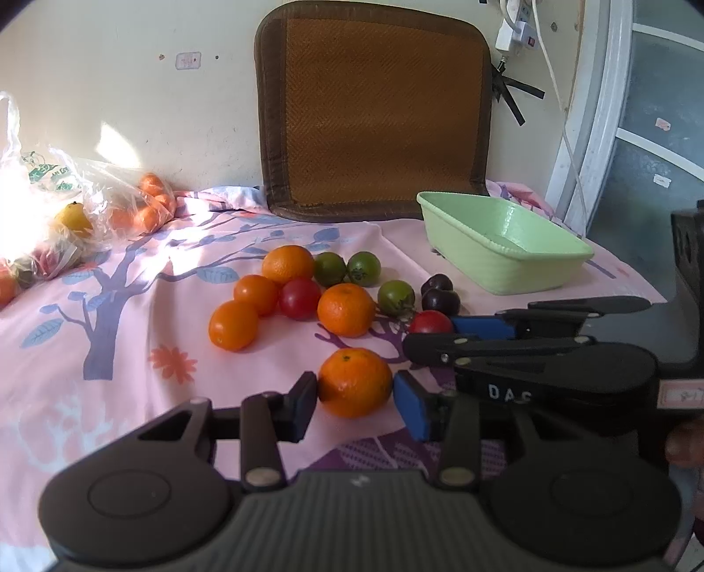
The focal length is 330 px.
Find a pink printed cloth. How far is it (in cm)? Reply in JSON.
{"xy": [104, 346], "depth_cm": 17.3}
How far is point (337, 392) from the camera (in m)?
0.14
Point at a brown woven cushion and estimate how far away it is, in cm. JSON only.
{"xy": [375, 100], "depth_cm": 40.7}
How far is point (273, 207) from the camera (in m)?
0.42
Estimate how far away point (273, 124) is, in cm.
38.8
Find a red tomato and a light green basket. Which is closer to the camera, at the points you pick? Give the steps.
Red tomato: pixel (299, 296), depth ~ 21.7 cm
Light green basket: pixel (524, 257), depth ~ 24.4 cm
Comparison: 21.7 < 24.4
Closer to the camera: red tomato
